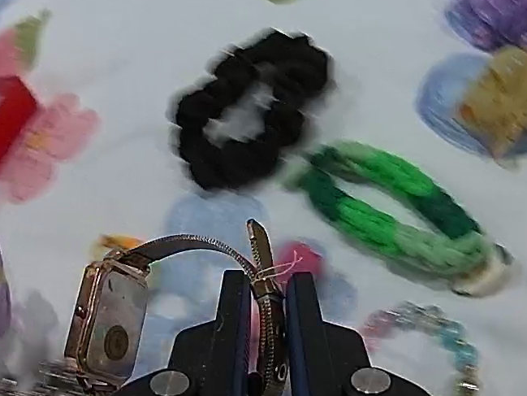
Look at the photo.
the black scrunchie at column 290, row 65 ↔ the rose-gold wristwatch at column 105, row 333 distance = 14 centimeters
